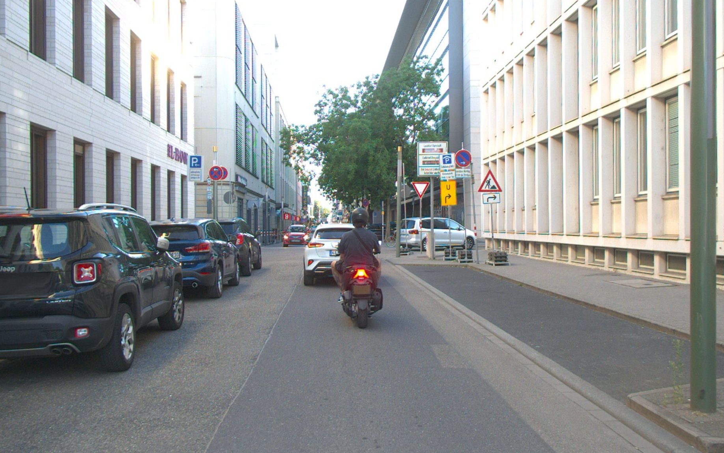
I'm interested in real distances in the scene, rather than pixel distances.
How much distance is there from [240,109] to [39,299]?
4270cm

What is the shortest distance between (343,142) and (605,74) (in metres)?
26.6

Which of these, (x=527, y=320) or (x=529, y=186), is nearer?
(x=527, y=320)

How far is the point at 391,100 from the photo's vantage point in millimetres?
42937

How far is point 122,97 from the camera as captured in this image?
2047cm

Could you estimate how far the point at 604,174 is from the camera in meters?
16.6

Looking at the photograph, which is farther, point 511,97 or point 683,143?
point 511,97

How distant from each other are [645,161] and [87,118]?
14568 millimetres

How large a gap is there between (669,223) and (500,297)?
431cm

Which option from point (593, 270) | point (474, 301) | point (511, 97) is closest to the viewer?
point (474, 301)

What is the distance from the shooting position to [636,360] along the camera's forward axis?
22.9ft

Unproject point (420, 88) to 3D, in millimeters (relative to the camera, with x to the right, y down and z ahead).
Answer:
(3879, -8779, 42217)

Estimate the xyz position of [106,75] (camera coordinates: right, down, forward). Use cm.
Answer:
(-760, -428, 1898)

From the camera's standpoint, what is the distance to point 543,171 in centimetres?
2178

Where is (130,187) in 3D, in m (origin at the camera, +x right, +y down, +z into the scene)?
(-7.68, -1.23, 21.17)

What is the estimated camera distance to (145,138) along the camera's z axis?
23046 millimetres

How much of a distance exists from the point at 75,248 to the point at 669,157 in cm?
1241

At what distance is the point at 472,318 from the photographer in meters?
10.6

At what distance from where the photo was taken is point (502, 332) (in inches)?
356

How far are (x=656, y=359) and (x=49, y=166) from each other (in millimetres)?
14118

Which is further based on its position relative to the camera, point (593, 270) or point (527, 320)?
point (593, 270)

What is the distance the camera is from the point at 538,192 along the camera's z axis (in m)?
21.8

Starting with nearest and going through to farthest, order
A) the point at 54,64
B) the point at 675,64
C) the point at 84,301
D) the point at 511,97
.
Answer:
the point at 84,301 → the point at 675,64 → the point at 54,64 → the point at 511,97
